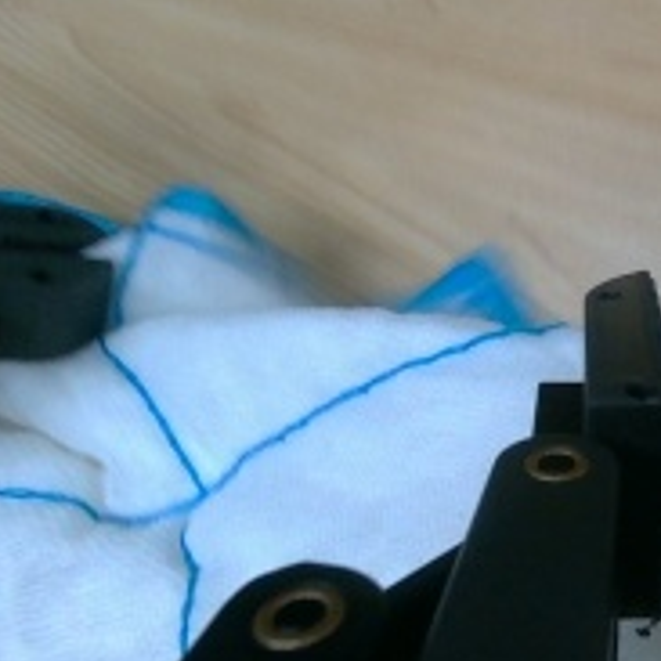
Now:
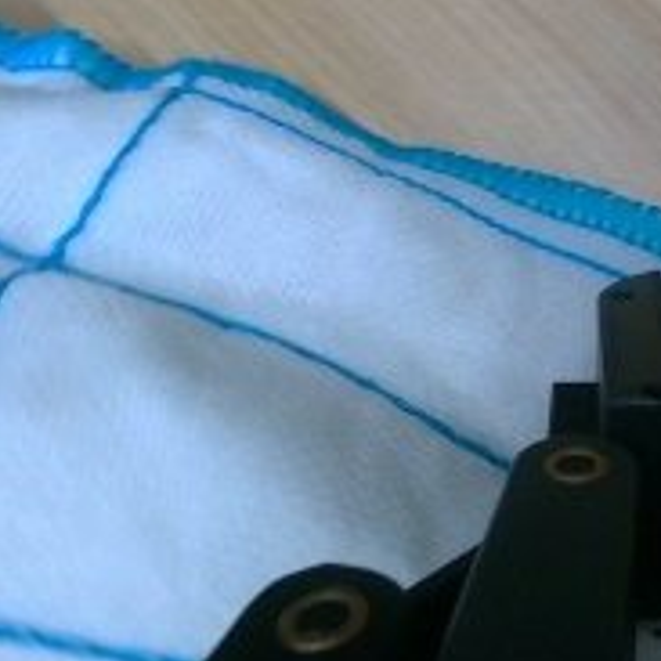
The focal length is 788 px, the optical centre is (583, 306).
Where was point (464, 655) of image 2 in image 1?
on the gripper
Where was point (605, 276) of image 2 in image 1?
hidden
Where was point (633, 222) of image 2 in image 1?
hidden
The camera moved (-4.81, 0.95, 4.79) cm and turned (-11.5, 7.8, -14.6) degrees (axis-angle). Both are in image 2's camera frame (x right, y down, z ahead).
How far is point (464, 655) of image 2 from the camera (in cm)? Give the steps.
In image 1: it moves with the camera, so can't triangulate
Estimated depth ~ 5.2 cm
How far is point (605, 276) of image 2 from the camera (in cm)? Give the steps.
In image 1: hidden, so can't triangulate
Estimated depth ~ 10.2 cm
